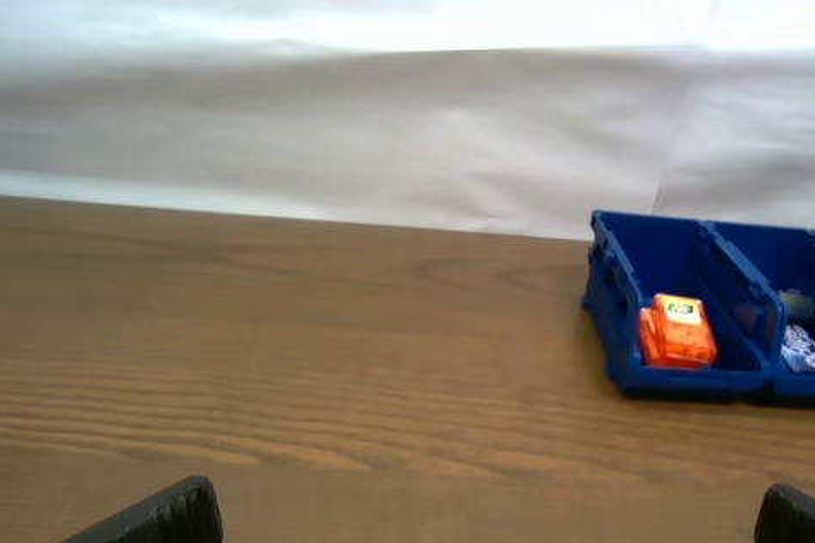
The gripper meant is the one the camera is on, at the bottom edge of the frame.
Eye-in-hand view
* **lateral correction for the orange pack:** Right.
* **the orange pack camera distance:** 0.388 m.
